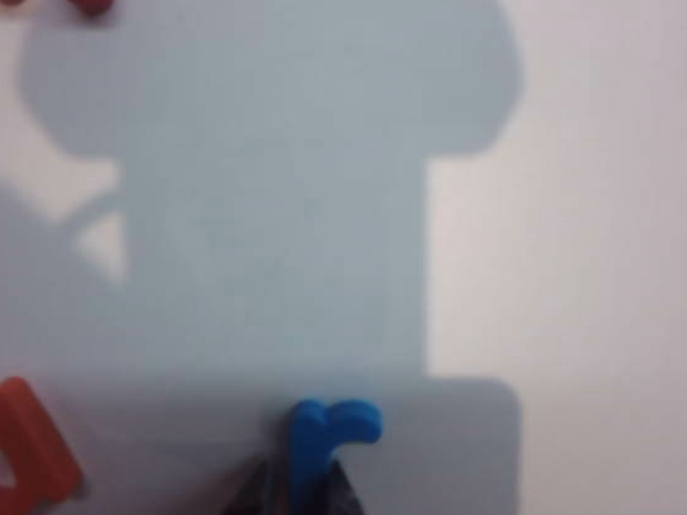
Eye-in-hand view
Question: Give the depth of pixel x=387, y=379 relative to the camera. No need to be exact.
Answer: Estimated at 101 mm.

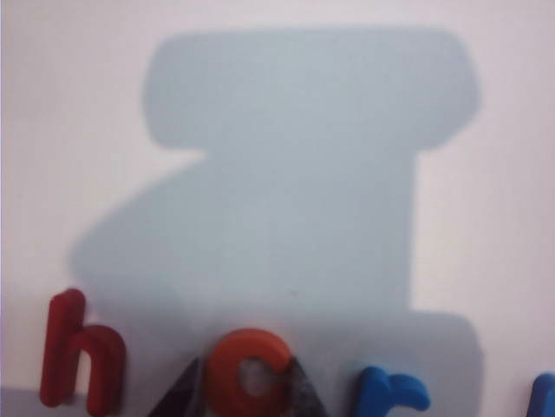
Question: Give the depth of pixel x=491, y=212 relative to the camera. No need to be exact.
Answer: Estimated at 90 mm.

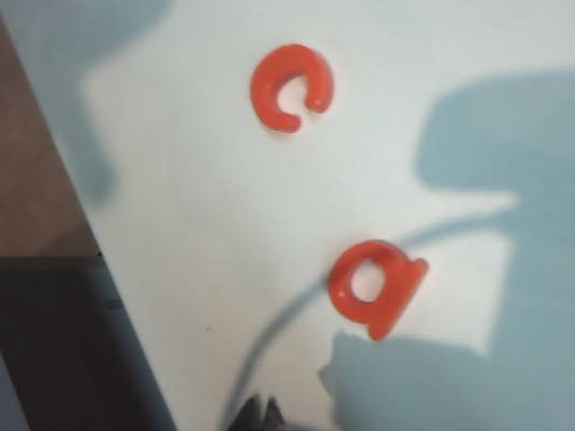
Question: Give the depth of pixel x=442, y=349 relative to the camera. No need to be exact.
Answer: Estimated at 120 mm.

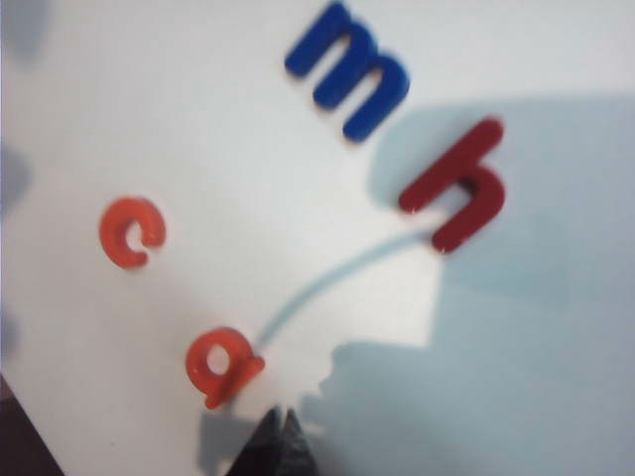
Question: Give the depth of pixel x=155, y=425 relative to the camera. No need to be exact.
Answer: Estimated at 158 mm.

